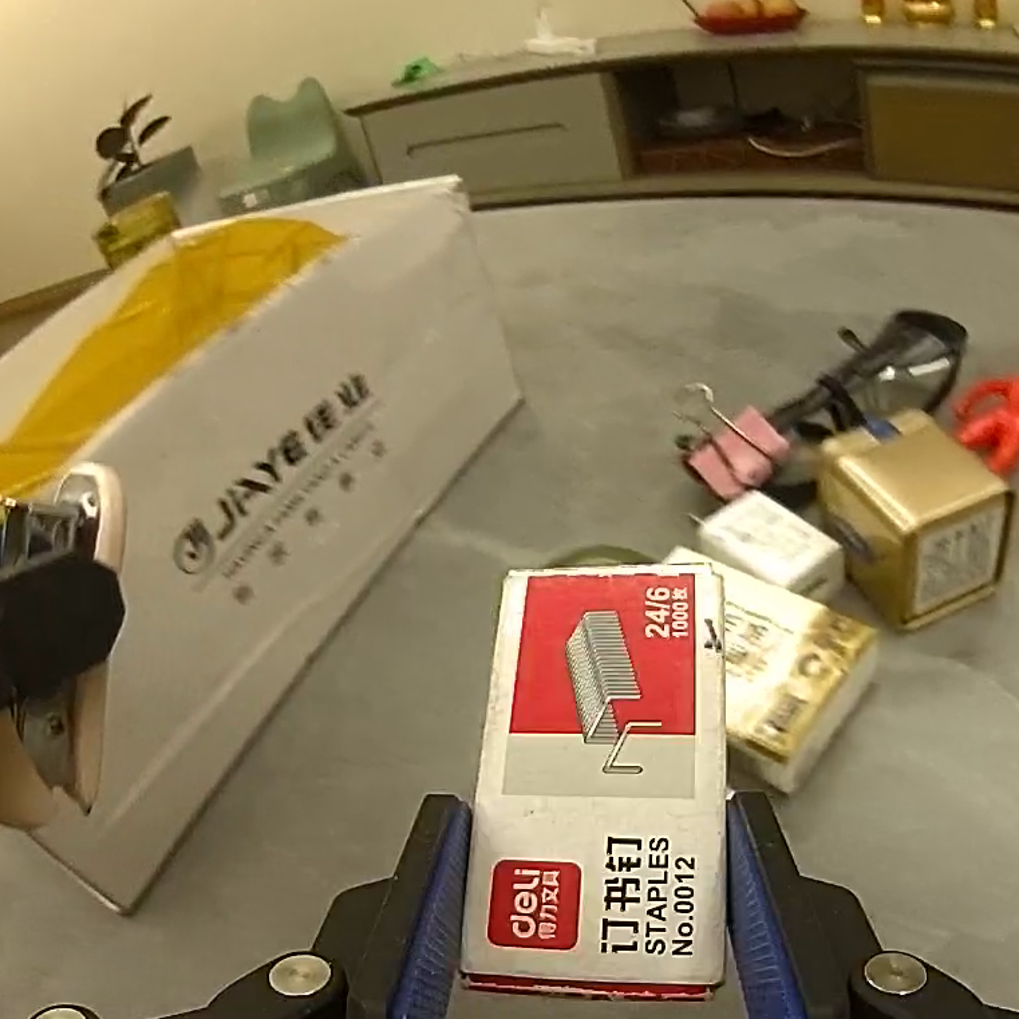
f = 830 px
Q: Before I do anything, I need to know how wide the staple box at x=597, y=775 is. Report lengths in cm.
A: For the staple box at x=597, y=775, the width is 3.7 centimetres.
